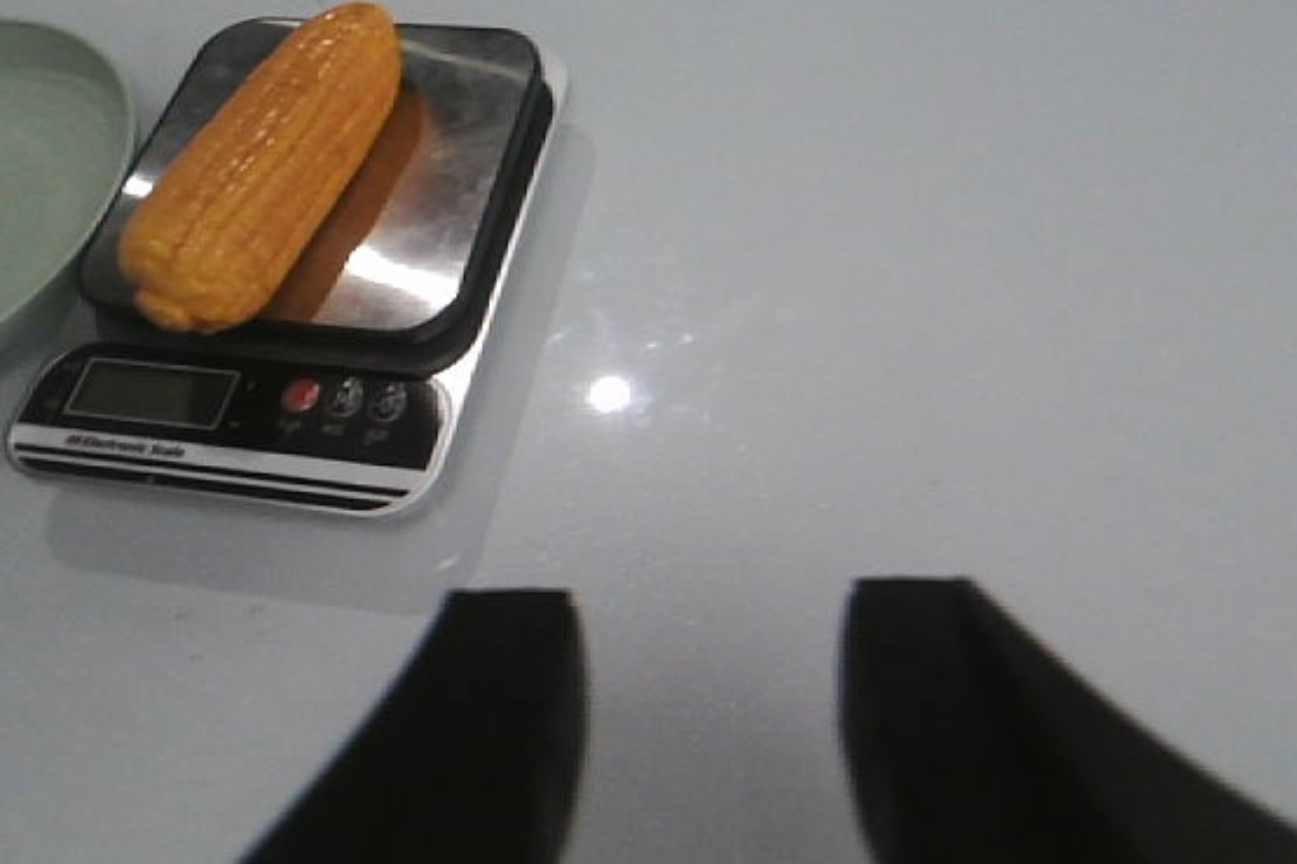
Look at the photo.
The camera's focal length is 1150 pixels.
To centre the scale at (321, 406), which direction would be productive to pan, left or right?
Left.
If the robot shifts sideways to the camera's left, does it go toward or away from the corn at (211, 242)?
Toward.
